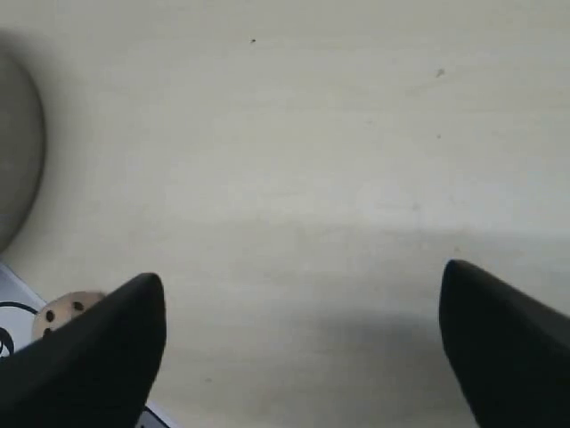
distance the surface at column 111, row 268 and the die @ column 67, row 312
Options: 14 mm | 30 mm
30 mm
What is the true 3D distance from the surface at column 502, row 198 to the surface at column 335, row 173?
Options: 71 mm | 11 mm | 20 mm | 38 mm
71 mm
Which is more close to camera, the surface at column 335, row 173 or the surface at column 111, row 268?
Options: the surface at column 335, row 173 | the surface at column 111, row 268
the surface at column 335, row 173
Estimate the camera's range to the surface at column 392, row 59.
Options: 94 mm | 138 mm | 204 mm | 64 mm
204 mm
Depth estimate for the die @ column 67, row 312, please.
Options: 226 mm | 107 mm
226 mm
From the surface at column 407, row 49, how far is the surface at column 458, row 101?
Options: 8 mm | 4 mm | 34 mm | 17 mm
34 mm
